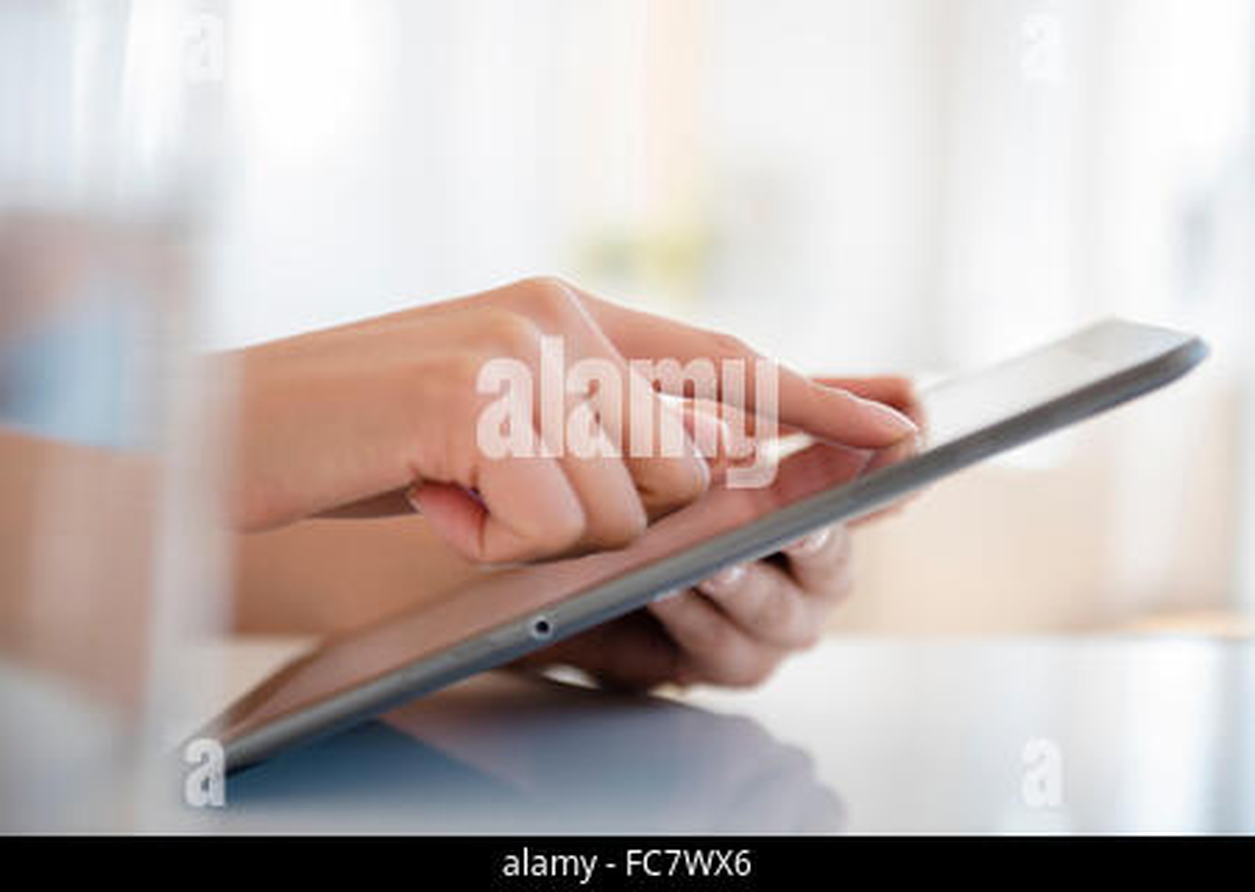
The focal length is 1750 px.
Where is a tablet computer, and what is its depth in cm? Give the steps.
Pixel: (695, 539)
Edge pixels: (218, 740), (1189, 338)
Size in pixels = √((1189 - 218)² + (740 - 338)²) = 1051 px
Physical size ≈ 23.0 cm
Distance from the camera = focal length × physical size / size in pixels = 1750 × 23.0 / 1051 = 38.3 cm
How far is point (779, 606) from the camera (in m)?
0.53
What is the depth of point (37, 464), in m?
0.33
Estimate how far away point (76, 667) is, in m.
0.33
